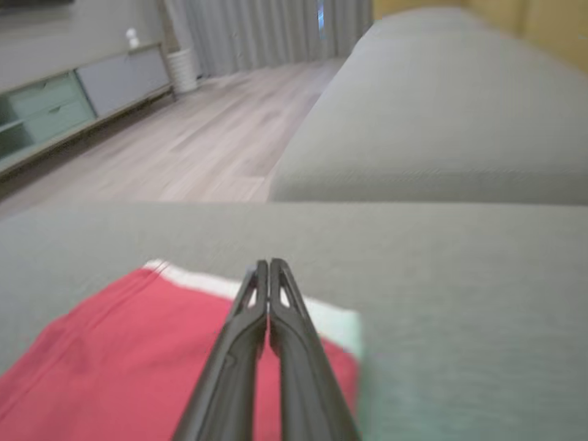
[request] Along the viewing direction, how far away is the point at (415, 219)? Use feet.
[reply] approximately 1ft
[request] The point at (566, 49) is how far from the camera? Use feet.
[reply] approximately 3ft
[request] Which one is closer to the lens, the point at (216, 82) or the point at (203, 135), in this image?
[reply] the point at (203, 135)
